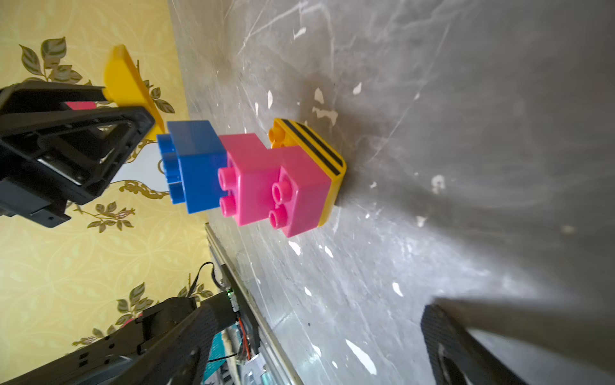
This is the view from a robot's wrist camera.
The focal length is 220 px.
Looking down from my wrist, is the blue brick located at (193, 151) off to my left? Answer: yes
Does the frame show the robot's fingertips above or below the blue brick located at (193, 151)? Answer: below
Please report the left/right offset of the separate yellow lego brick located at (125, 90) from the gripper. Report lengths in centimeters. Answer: left by 14.0 centimeters
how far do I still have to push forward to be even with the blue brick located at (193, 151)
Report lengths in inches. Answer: 1.3 inches
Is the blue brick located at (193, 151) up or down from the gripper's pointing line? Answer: up
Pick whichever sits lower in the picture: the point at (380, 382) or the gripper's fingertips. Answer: the point at (380, 382)
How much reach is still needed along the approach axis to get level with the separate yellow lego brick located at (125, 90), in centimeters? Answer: 10.8 centimeters
